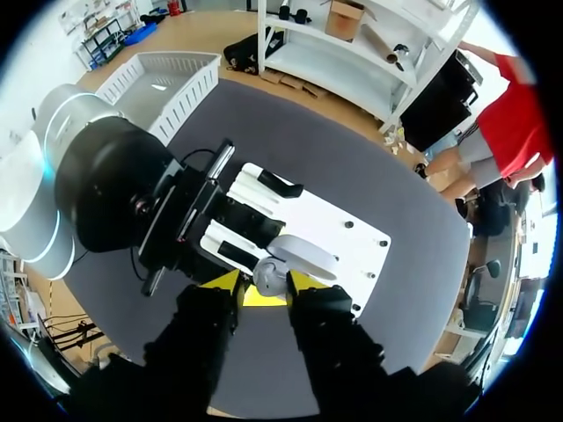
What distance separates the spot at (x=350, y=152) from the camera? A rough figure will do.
0.33 metres.

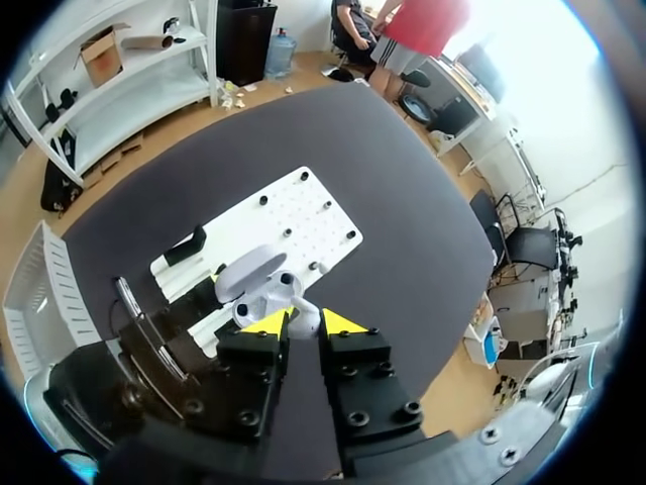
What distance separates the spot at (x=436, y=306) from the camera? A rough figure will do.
0.36 metres.

